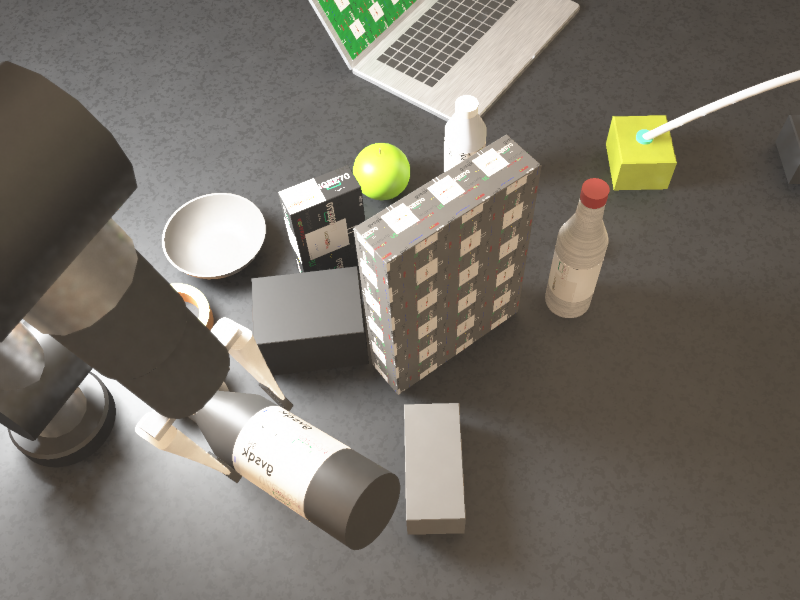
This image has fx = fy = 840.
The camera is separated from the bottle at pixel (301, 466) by 24 in.
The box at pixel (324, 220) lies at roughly 41 in from the camera.
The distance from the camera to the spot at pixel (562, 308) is 43 in.
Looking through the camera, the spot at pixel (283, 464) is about 24 in away.
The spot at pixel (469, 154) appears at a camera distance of 45 in.
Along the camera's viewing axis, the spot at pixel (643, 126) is 47 in out.
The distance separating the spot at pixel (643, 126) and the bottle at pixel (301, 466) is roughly 32 in.
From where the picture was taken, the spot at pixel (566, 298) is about 42 in away.
